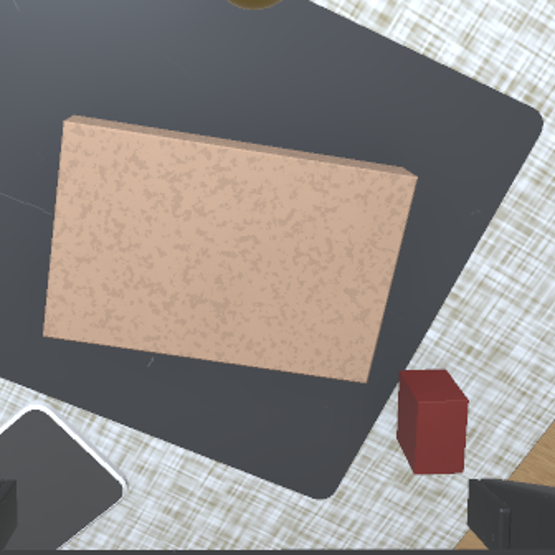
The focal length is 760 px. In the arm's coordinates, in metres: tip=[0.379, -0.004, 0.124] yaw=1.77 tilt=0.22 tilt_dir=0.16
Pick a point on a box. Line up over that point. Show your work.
Box: at (223, 248)
Spot straight below the gripper: (220, 255)
Error right in the picture ~ 0.001 m
Error up in the picture ~ 0.004 m
Picture right, in the arm's axes = (cos(yaw), sin(yaw)) = (cos(1.77), sin(1.77)) = (-0.198, 0.980)
Picture up, in the arm's axes = (-sin(yaw), cos(yaw)) = (-0.980, -0.198)
Move = error right * picture right + error up * picture up = 0.001 * (-0.198, 0.980) + 0.004 * (-0.980, -0.198) = (-0.004, 0.000) m
Target = tip + move = (0.379, -0.004) + (-0.004, 0.000) = (0.375, -0.004) m
Distance to move = sqrt((-0.004)**2 + 0.000**2) = 0.004 m
Lined up before the move (within 0.02 m)? 0.004 < 0.02, so yes
